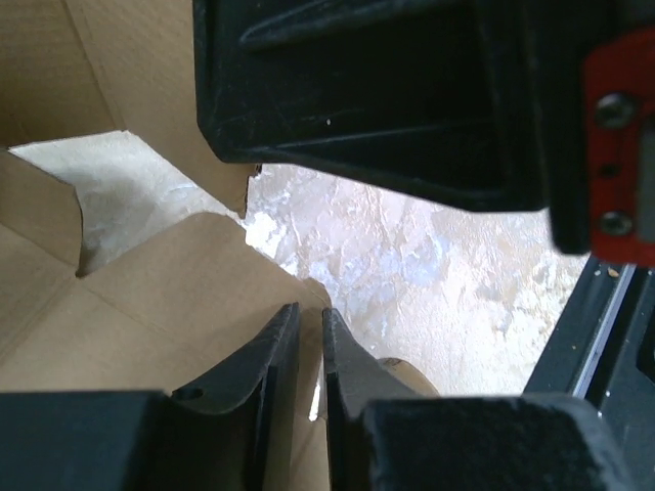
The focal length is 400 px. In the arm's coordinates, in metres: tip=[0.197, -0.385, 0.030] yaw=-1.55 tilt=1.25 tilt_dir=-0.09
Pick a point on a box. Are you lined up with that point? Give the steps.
Box: pixel (89, 67)
Spot straight below the gripper: (298, 325)
Gap right in the picture ≈ -0.080 m
Gap up in the picture ≈ 0.060 m
Picture right, in the arm's axes = (cos(yaw), sin(yaw)) = (cos(-1.55), sin(-1.55)) = (0.021, -1.000)
Picture up, in the arm's axes = (-sin(yaw), cos(yaw)) = (1.000, 0.021)
Move = gap right × picture right + gap up × picture up = -0.080 × (0.021, -1.000) + 0.060 × (1.000, 0.021) = (0.058, 0.081) m
New position = tip + move = (0.197, -0.385) + (0.058, 0.081) = (0.255, -0.304) m
Distance to move = √(0.058² + 0.081²) = 0.100 m
Lined up (within 0.02 m)? 0.100 ≥ 0.02, so no
